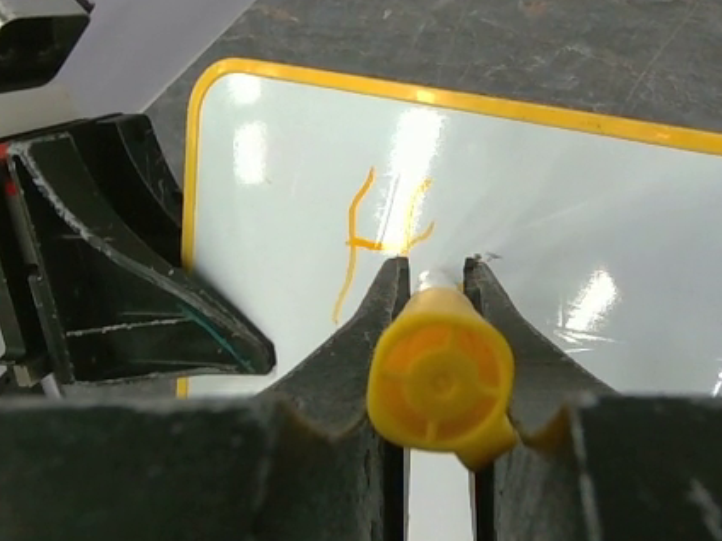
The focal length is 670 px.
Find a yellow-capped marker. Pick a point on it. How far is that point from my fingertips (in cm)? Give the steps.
Where the fingertips would meet: at (438, 278), depth ≈ 14.9 cm
Yellow-capped marker: at (441, 373), depth ≈ 7.3 cm
Ahead = object depth - fingertip depth = 7.3 - 14.9 = -7.6 cm
Right of the fingertips ≈ 0.2 cm
Down from the fingertips ≈ 0.1 cm
Total distance = √(ahead² + right² + down²) = √((-7.6)² + 0.2² + 0.1²) = 7.6 cm
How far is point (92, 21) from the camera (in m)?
0.607
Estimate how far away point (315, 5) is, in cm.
58.1
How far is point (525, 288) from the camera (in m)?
0.207
